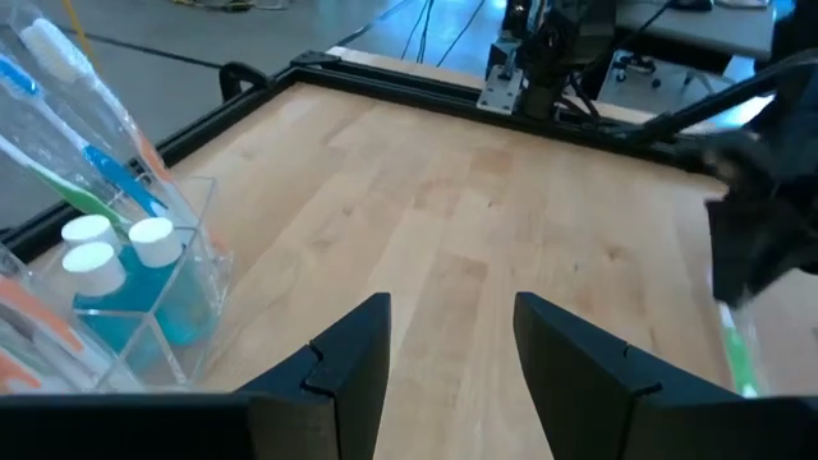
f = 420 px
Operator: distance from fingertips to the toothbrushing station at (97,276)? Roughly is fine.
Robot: 20 centimeters
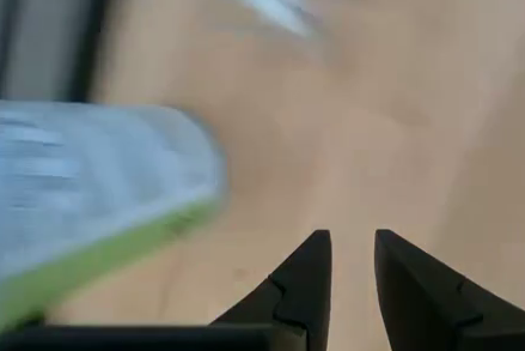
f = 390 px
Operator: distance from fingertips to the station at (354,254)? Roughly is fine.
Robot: 19 centimeters
